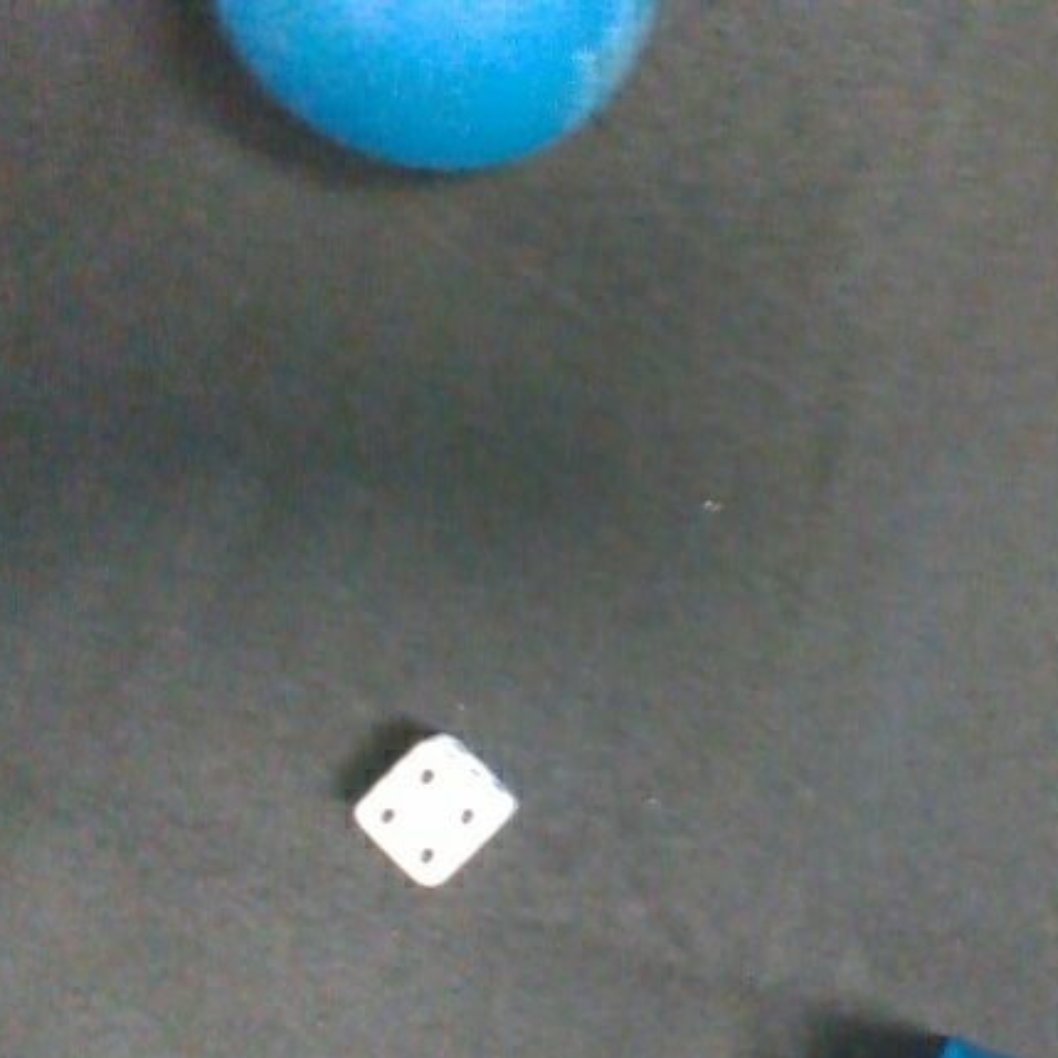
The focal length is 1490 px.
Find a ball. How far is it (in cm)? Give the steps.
Pixel: (420, 85)
Opposite edges: (262, 85), (620, 85)
Apparent span = 620 - 262 = 358 px
Physical span ~ 4.8 cm
Depth = focal length * physical span / apparent span = 1490 * 4.8 / 358 = 20.0 cm
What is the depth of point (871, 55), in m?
0.237
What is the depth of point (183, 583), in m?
0.240
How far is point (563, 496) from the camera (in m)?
0.238
